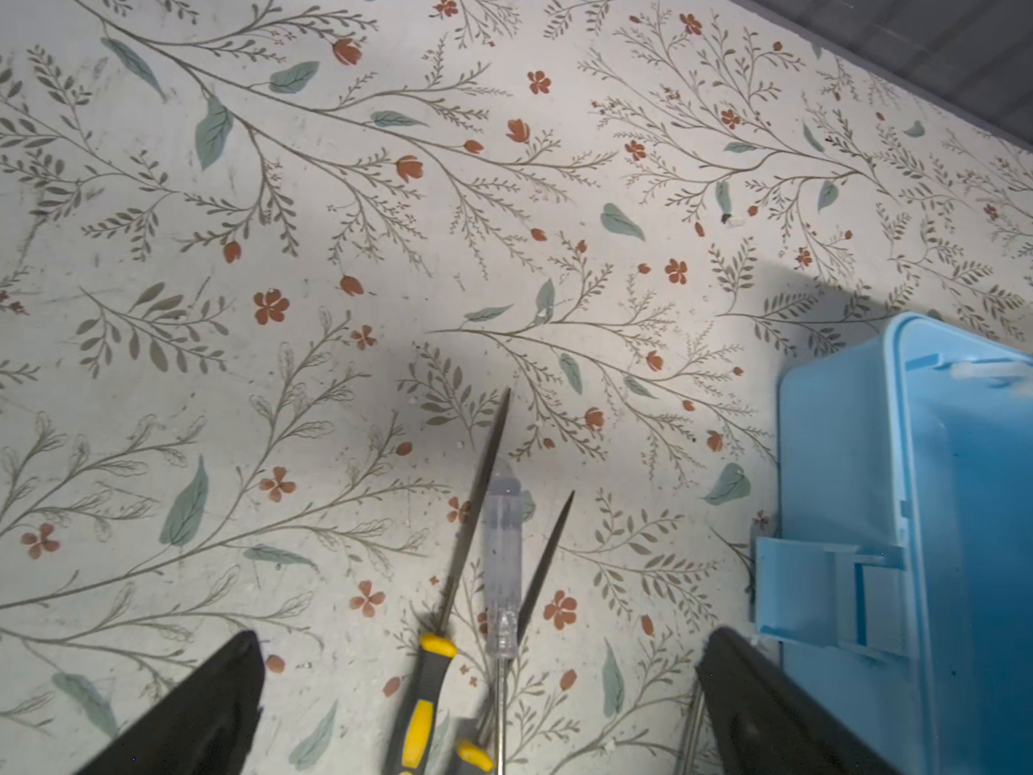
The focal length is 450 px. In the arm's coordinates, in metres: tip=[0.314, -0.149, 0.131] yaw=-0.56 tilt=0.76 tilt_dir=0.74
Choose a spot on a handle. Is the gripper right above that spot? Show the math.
Handle: at (413, 730)
Where the gripper would land: (415, 587)
Offset right in the picture ≈ 0.000 m
Offset up in the picture ≈ -0.049 m
Picture right, in the arm's axes = (cos(yaw), sin(yaw)) = (cos(-0.56), sin(-0.56)) = (0.847, -0.531)
Picture up, in the arm's axes = (-sin(yaw), cos(yaw)) = (0.531, 0.847)
Move = offset right · picture right + offset up · picture up = 0.000 · (0.847, -0.531) + (-0.049) · (0.531, 0.847) = (-0.026, -0.042) m
New position = tip + move = (0.314, -0.149) + (-0.026, -0.042) = (0.288, -0.191) m
Length of the move = √((-0.026)² + (-0.042)²) = 0.049 m
Lined up (within 0.02 m)? 0.049 ≥ 0.02, so no
